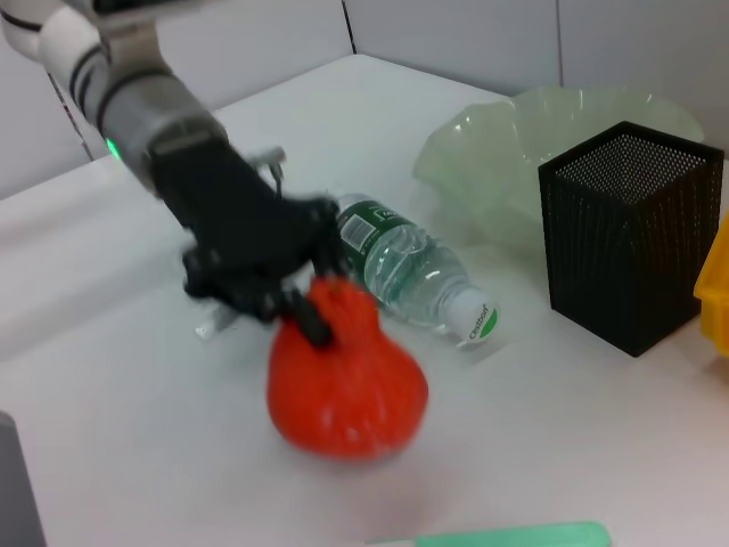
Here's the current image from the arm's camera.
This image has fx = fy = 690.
Distance of pixel (337, 64) from the lens? In centimetres, please.
Approx. 99.6 cm.
From where this photo was taken, how far away is pixel (3, 152)? In centimetres, please.
Approx. 83.9 cm.
Please report the distance between the lens and pixel (105, 299). In centimetres, please.
Approx. 60.5 cm.
What's the spatial distance between pixel (502, 238) and pixel (105, 299)? In centimetres, please.
Approx. 34.5 cm.
In the actual world, pixel (337, 64) is how far from pixel (3, 152)? In centimetres, please.
Approx. 45.1 cm.
How far from the camera would you say pixel (502, 238) is? In centimetres, please.
Approx. 54.5 cm.
Say which is more distant from the camera: pixel (237, 382) or pixel (218, 204).
Pixel (237, 382).
What's the distance between pixel (237, 382) and pixel (476, 88)? In centimetres, please.
Approx. 49.4 cm.
